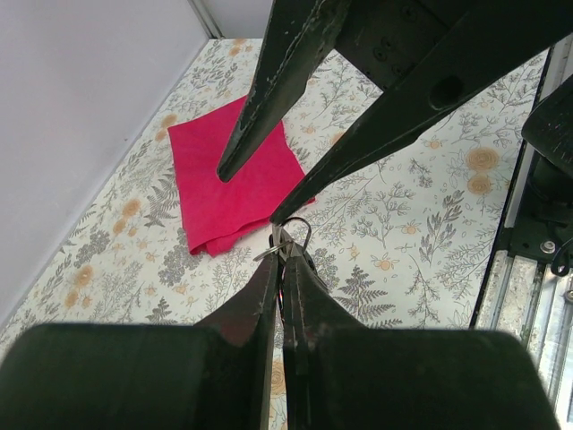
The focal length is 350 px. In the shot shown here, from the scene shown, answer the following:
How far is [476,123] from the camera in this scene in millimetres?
488

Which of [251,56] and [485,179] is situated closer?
[485,179]

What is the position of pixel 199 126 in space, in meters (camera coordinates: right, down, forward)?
(-0.172, -0.179, 0.667)

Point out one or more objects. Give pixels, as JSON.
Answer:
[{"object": "keyring", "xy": [292, 234]}]

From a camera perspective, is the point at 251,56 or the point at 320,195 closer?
the point at 320,195

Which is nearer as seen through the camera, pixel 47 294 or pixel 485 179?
pixel 485 179

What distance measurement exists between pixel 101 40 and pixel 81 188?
29.5 cm

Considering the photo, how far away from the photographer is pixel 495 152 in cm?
45.7

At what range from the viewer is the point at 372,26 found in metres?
0.13

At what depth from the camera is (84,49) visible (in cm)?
65.1

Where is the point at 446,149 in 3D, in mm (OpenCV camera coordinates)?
(220, -99, 484)

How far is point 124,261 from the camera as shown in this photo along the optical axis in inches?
23.53

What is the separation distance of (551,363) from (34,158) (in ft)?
2.68

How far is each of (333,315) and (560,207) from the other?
425 mm

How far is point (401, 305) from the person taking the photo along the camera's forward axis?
40.9 centimetres

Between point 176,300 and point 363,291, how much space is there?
0.909ft

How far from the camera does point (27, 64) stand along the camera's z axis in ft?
1.92

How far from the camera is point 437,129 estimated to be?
504mm
